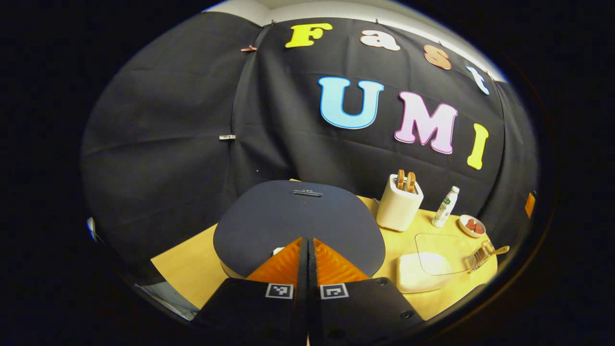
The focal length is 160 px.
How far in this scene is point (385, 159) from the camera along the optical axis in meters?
0.70

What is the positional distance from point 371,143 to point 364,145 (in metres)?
0.04

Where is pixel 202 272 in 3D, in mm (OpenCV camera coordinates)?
(-250, 267, 231)

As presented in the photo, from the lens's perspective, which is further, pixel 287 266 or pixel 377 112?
pixel 377 112

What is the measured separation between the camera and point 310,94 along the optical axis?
0.71 metres

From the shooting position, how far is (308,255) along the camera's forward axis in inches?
4.49

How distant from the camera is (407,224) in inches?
17.53

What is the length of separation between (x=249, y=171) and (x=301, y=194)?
0.74m

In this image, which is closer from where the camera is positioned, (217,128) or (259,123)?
(217,128)

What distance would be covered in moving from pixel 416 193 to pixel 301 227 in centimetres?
45.4

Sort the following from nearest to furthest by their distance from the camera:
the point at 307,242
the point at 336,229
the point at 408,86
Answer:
the point at 307,242, the point at 336,229, the point at 408,86

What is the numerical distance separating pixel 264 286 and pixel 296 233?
4.38 inches

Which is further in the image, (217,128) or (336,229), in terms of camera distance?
(217,128)

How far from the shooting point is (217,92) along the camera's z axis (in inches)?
24.28

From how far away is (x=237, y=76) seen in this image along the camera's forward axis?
0.68 meters

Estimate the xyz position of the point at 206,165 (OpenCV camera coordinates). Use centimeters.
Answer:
(-55.6, -6.2, 71.9)

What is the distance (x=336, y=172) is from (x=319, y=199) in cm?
56.0

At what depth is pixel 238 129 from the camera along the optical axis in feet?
2.69

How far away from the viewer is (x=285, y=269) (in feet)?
0.30

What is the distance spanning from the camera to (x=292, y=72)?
681 mm

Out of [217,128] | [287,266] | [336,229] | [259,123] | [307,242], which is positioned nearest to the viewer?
[287,266]

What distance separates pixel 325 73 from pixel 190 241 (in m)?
1.01

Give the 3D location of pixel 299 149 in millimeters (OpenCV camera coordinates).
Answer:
(-38, -150, 792)
